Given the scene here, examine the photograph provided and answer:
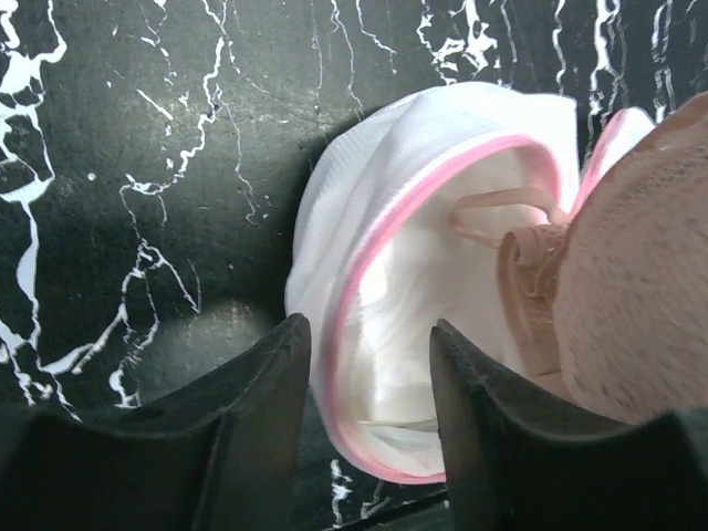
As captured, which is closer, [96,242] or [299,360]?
[299,360]

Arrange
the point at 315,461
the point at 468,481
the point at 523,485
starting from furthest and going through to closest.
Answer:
1. the point at 315,461
2. the point at 468,481
3. the point at 523,485

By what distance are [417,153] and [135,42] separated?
0.450ft

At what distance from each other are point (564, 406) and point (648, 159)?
0.255 feet

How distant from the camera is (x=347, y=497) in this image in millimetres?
281

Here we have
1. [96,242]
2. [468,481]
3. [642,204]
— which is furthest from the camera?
[96,242]

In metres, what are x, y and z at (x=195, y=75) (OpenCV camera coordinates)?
(-0.070, -0.084, 0.216)

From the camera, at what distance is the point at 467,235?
22.3cm

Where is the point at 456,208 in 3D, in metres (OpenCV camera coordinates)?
(0.047, -0.026, 0.218)

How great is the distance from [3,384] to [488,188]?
0.737ft

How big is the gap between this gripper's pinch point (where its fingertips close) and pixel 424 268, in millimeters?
83

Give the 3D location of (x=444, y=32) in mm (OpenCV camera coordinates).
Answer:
(49, -126, 257)

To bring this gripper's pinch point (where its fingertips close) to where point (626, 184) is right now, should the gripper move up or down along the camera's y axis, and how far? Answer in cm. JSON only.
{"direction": "up", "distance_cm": 4.1}

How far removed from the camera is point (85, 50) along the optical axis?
0.199 meters

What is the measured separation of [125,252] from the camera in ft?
0.710

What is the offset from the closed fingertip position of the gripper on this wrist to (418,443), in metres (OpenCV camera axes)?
(0.023, 0.055, 0.048)

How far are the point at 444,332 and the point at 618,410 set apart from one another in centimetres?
5.2

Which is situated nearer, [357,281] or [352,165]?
[357,281]

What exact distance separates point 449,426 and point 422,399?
11.2 cm

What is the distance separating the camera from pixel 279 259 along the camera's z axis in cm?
24.3

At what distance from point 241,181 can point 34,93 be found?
87 mm

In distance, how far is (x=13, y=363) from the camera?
0.679 feet

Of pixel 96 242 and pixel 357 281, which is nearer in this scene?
pixel 357 281

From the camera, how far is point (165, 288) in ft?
0.738

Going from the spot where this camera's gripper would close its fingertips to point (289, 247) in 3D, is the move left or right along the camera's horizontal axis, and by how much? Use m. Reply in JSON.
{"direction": "left", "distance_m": 0.037}

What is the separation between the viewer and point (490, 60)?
0.271 m

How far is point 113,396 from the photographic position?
224 mm
